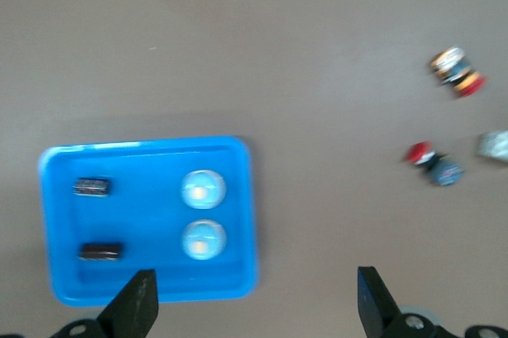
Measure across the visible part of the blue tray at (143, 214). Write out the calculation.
True size ≈ 32.9 cm
Opposite edges: (46, 228), (253, 215)
Size in the image = √((253 - 46)² + (228 - 215)²) = 207 px
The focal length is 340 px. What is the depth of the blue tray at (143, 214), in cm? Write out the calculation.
Depth = focal length · true size / size in the image = 340 · 32.9 / 207 = 54.0 cm
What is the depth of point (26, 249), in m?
0.580
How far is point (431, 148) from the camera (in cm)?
55.8
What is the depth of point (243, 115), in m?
0.558
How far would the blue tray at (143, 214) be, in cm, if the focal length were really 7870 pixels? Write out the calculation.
Depth = focal length · true size / size in the image = 7870 · 32.9 / 207 = 1250.8 cm
